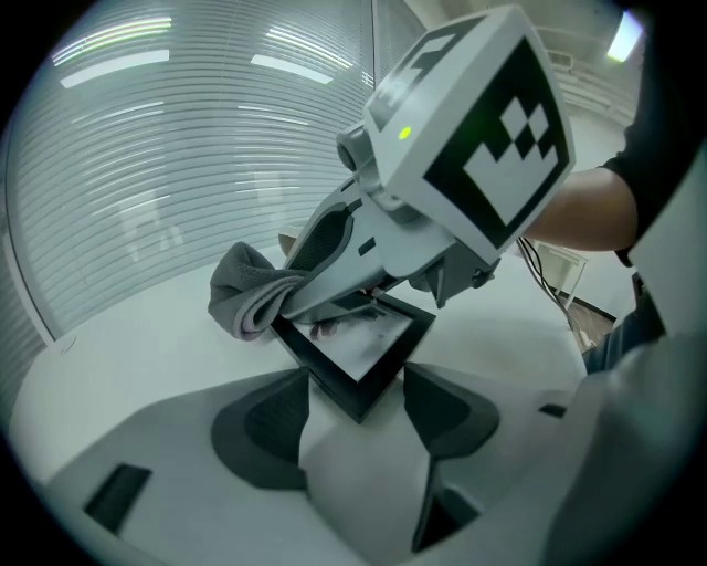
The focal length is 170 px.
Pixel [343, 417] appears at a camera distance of 8.4 cm.
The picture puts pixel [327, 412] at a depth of 8.6 cm.
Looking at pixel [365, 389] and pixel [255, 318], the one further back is pixel [255, 318].
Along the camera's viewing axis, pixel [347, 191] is 12.3 cm out.
